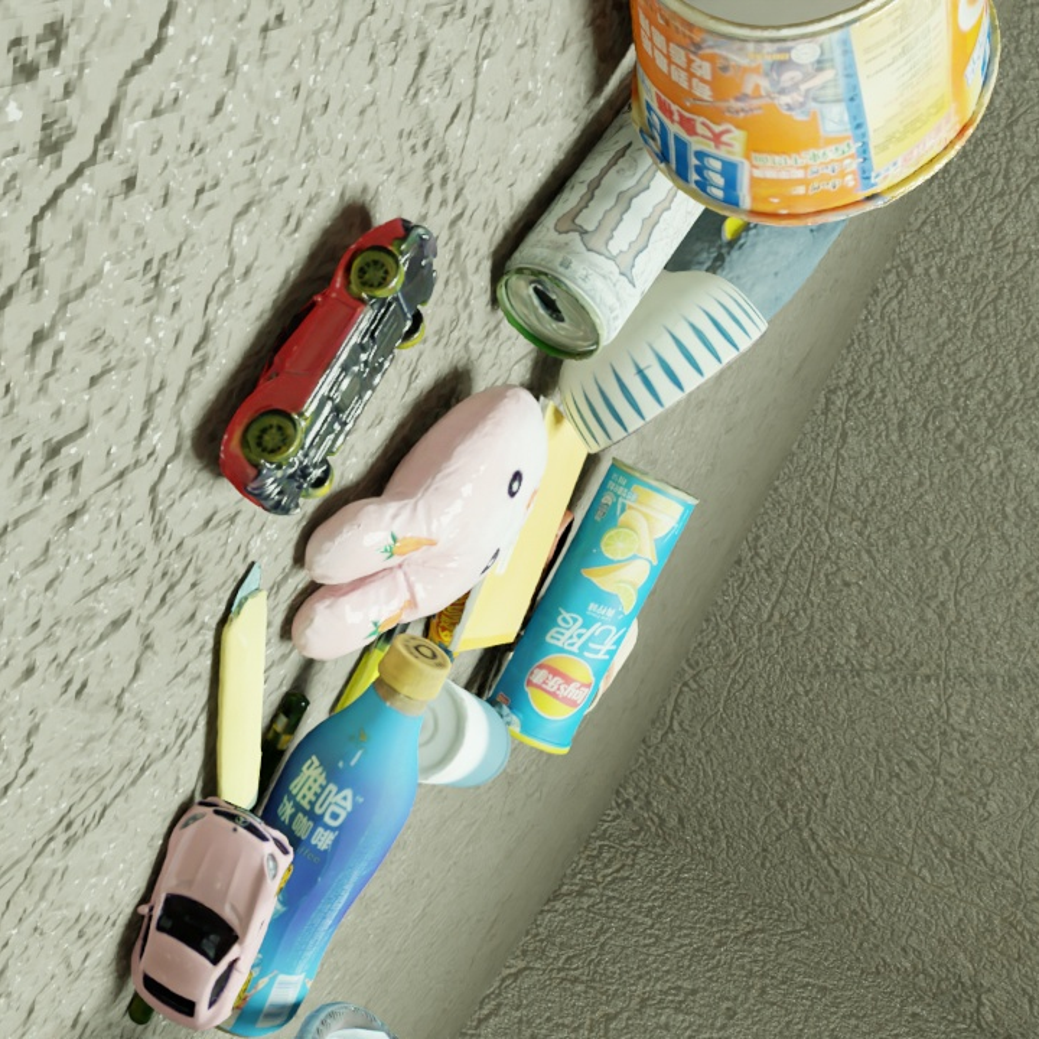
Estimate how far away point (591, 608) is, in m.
0.925
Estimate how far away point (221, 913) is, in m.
0.568
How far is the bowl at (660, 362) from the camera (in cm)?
71.5
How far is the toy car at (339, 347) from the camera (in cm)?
43.2
